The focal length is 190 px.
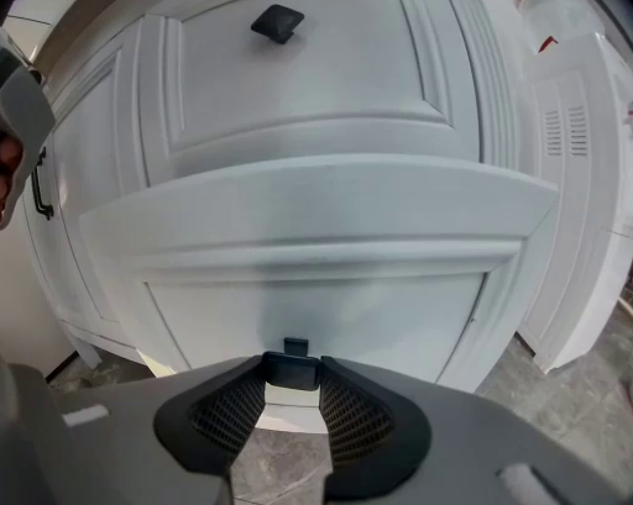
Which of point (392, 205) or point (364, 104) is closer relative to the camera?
point (392, 205)

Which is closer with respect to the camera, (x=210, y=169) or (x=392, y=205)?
(x=392, y=205)

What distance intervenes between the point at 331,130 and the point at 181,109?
0.421 feet

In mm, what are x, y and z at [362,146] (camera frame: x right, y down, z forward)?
(34, -76, 125)

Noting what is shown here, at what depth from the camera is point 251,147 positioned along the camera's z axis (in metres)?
0.128

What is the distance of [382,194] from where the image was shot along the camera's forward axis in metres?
0.079

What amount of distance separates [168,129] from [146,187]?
58mm

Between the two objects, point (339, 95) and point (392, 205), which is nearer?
point (392, 205)

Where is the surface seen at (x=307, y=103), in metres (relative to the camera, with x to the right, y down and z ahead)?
(-0.004, -0.113, 0.122)

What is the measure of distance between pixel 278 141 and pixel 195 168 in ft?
0.238

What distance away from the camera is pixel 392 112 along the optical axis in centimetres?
12.1

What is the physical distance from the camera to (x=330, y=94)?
121 millimetres

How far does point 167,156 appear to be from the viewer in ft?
0.409

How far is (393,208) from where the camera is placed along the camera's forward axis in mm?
81

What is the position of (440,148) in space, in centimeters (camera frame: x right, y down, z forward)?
(9.5, -7.9, 12.3)

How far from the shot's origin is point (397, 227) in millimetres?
83

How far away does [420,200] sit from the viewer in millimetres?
79

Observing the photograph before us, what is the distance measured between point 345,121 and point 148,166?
0.173 meters

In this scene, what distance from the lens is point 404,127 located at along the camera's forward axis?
121 mm

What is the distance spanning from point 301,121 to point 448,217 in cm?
11.6

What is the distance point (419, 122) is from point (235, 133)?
0.140 metres
